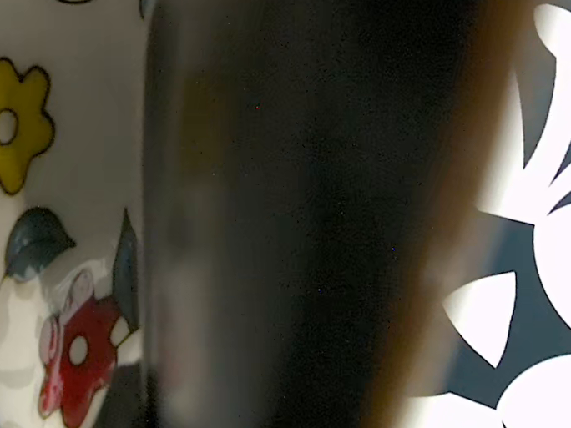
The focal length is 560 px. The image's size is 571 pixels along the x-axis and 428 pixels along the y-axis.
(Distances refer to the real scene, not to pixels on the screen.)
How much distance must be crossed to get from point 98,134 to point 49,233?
0.106 feet

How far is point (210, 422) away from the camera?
0.08 meters

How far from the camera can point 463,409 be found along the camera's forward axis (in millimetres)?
743

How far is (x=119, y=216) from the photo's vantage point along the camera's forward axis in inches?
7.72

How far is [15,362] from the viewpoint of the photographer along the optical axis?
0.511ft

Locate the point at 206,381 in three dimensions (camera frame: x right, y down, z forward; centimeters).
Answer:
(-1.3, 2.3, 9.1)

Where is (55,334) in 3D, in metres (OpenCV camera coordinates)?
(-0.073, 0.035, 0.177)

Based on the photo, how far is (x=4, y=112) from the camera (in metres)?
0.13

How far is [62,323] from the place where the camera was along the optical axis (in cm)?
18.0

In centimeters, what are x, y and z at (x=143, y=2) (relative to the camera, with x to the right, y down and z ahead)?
(-4.8, -6.6, 17.6)

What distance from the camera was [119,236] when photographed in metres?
0.20

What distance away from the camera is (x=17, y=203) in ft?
0.47

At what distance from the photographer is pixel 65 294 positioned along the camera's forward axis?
0.583 feet
